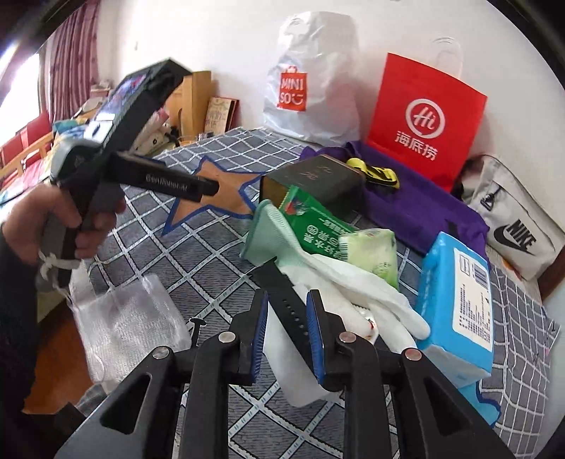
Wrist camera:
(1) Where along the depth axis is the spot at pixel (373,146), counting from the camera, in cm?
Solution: about 44.1 cm
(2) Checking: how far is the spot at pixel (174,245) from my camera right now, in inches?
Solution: about 8.7 in
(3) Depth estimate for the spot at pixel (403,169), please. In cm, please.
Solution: about 40.4 cm
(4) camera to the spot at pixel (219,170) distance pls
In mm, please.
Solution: about 337 mm
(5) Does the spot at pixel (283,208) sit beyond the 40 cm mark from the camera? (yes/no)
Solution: no
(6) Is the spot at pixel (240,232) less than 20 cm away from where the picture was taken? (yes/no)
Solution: no
